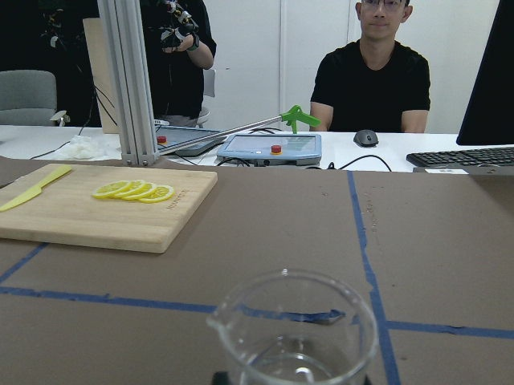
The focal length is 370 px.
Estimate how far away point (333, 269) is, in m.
0.412
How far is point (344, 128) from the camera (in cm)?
150.1
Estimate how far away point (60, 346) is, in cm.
31.5
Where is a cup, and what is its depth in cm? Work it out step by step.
Position in the image: (291, 326)
Opposite edges: (212, 326), (376, 326)
Size in pixels = 376 − 212 = 164 px
Physical size ≈ 14.3 cm
Distance from the camera = focal length × physical size / size in pixels = 370 × 14.3 / 164 = 32.3 cm
